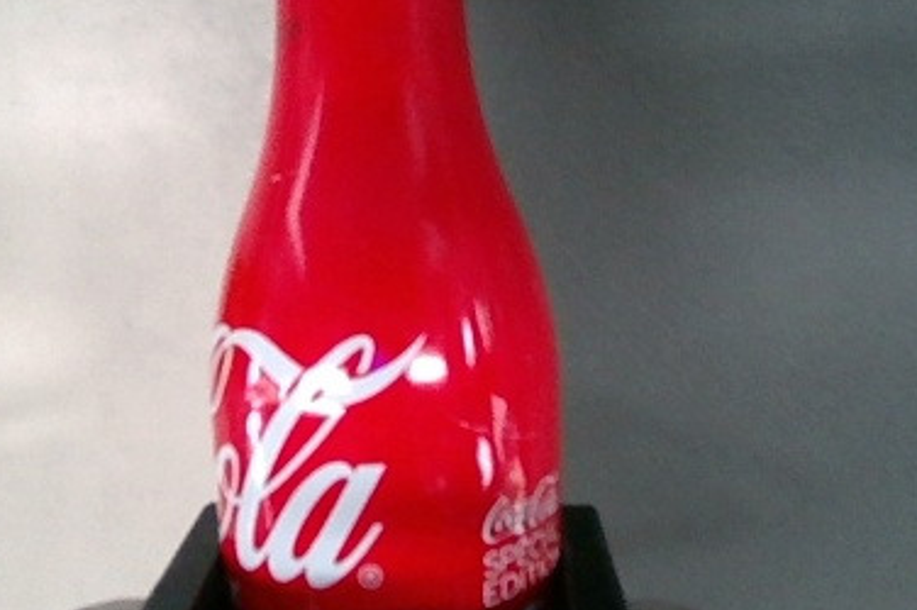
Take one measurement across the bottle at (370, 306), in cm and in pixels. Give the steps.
Actual size ≈ 4.4 cm
Endpoints: (223, 306), (547, 306)
Apparent size = 547 - 223 = 324 px
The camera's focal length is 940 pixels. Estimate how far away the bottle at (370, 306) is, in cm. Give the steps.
Distance from the camera = focal length * actual size / apparent size = 940 * 4.4 / 324 = 12.8 cm
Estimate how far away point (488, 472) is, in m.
0.119
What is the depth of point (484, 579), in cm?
11.9
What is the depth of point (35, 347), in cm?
22.8
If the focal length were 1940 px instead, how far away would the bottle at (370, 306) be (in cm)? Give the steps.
Distance from the camera = focal length * actual size / apparent size = 1940 * 4.4 / 324 = 26.3 cm
